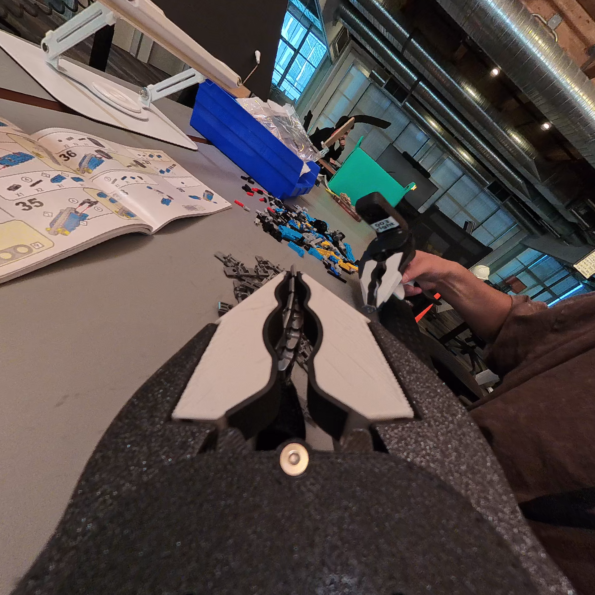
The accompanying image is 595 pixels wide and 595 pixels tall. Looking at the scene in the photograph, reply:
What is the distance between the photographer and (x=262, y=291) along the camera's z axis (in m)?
0.11

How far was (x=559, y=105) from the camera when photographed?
268.1cm

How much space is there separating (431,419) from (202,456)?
55 mm

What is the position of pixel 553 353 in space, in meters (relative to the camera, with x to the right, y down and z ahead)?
(0.345, 0.075, 0.336)

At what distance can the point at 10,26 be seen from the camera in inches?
65.74

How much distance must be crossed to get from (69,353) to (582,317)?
546 mm

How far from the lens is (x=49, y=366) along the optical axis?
0.401 feet

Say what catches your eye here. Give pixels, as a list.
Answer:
- grey piece chain (289,335)

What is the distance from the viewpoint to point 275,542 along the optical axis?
0.04m

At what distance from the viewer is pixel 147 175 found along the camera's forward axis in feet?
0.93

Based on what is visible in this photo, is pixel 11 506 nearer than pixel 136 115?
Yes

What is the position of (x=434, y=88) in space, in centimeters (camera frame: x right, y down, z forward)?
(258.0, -395.1, 471.8)

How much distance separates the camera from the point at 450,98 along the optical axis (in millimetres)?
4398

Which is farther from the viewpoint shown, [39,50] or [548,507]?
[39,50]

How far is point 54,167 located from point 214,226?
0.495 feet

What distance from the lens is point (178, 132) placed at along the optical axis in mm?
470

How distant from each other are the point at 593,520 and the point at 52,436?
0.39 m

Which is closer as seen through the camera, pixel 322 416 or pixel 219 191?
pixel 322 416
